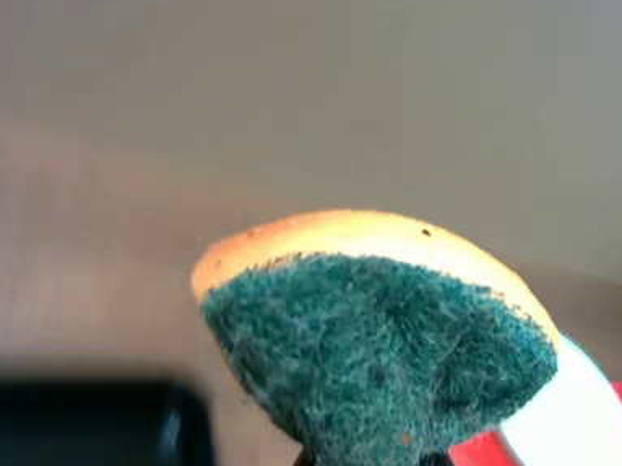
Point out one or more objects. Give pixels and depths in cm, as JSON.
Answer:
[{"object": "sponge", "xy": [377, 341], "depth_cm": 7.0}]

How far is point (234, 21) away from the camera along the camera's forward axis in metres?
0.429

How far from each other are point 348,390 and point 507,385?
2.4 cm

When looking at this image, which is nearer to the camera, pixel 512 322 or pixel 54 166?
pixel 512 322

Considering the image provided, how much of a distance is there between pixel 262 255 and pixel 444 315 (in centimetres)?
2.6

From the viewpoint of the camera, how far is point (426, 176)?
574mm

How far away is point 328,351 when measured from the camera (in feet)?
0.228

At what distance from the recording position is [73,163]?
0.484 metres

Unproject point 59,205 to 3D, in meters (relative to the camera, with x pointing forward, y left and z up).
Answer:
(0.441, 0.196, 0.021)

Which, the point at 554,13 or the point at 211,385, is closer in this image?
the point at 211,385

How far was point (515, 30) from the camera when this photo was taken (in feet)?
1.538

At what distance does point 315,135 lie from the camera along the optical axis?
1.691ft

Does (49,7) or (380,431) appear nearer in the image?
(380,431)

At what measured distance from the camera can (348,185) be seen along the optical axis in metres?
0.565

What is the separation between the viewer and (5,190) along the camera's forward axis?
1.410ft

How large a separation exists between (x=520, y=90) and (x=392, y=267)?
20.16 inches

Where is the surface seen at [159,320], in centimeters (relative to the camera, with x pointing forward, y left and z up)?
(39.7, 10.8, -6.4)

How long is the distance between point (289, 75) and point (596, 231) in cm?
49.4
